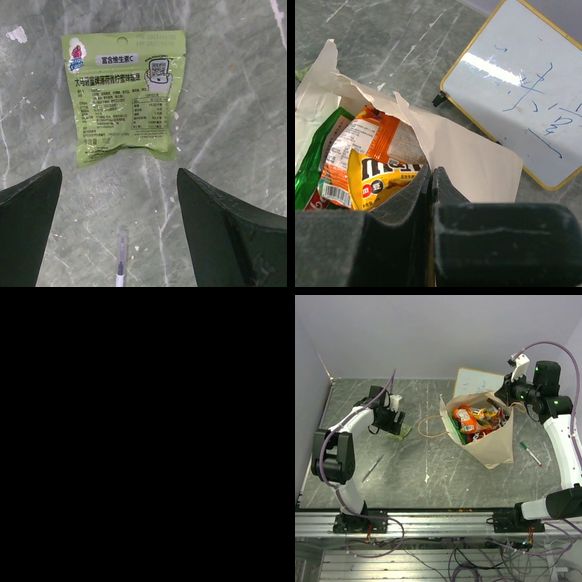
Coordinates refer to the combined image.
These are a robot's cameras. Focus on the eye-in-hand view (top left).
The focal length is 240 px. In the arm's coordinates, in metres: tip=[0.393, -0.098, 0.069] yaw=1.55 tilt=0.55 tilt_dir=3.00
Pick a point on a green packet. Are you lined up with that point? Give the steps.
Green packet: pixel (123, 95)
Spot straight below the gripper: (126, 150)
Offset right in the picture ≈ -0.002 m
Offset up in the picture ≈ 0.044 m
Picture right, in the arm's axes = (cos(yaw), sin(yaw)) = (cos(1.55), sin(1.55)) = (0.021, 1.000)
Picture up, in the arm's axes = (-sin(yaw), cos(yaw)) = (-1.000, 0.021)
Move = offset right × picture right + offset up × picture up = -0.002 × (0.021, 1.000) + 0.044 × (-1.000, 0.021) = (-0.044, -0.001) m
New position = tip + move = (0.393, -0.098) + (-0.044, -0.001) = (0.349, -0.099) m
Distance to move = √((-0.044)² + (-0.001)²) = 0.044 m
Lined up (within 0.02 m)? 0.044 ≥ 0.02, so no
